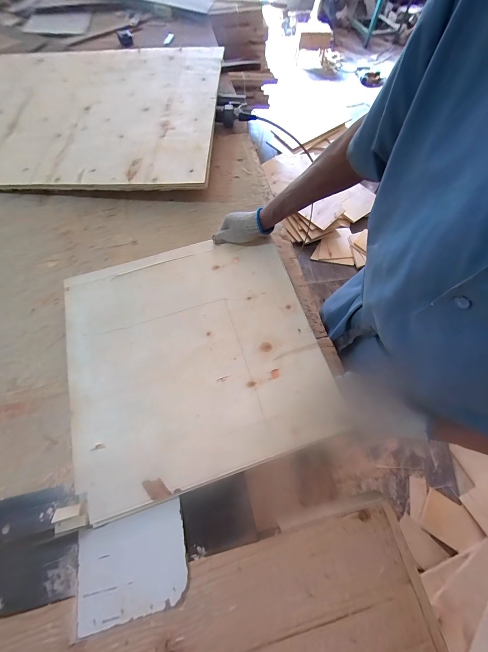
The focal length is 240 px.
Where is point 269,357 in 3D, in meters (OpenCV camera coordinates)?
(0.050, 0.063, 0.486)

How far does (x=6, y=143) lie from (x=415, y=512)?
6.897 ft

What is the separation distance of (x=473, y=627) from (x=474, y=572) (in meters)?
0.18

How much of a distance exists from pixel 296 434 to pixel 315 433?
0.04m

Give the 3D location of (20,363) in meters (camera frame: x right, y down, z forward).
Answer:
(-0.468, 0.077, 0.507)

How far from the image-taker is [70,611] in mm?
362

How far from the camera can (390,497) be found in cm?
112.3

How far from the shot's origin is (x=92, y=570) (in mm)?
378

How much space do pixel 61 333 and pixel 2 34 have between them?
160.7 centimetres

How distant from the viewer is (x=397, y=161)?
245 millimetres

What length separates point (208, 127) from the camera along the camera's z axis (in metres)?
0.73

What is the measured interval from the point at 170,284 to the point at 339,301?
37.9cm

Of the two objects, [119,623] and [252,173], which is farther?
[252,173]

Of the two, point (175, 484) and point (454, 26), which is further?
point (175, 484)

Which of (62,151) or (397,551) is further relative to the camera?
(62,151)

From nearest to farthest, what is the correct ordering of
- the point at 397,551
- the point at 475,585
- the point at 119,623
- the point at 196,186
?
the point at 119,623 → the point at 397,551 → the point at 196,186 → the point at 475,585

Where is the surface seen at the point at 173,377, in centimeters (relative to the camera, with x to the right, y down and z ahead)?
(-14.0, 10.2, 48.2)

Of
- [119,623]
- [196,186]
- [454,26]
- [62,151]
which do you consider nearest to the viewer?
[454,26]

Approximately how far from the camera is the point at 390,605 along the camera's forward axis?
1.233 feet

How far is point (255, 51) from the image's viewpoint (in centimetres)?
161.8

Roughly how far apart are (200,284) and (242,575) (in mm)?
521

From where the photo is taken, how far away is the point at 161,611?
1.187 feet

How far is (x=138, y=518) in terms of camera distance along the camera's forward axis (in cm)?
40.5
